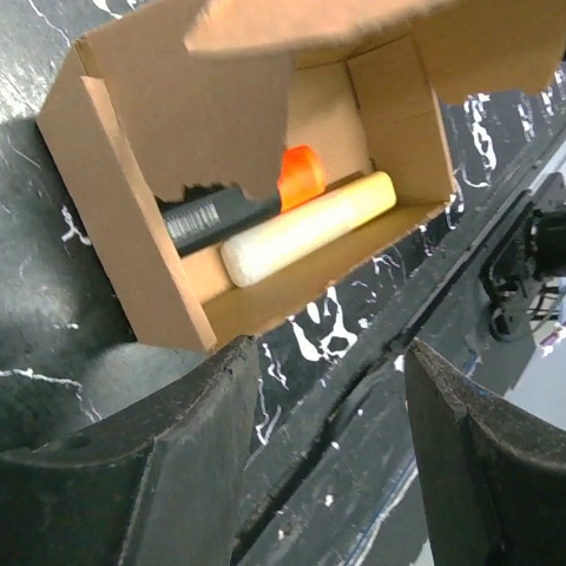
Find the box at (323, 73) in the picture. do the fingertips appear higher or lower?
Lower.
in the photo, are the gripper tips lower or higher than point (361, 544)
Higher.
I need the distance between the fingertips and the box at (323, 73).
19 centimetres.
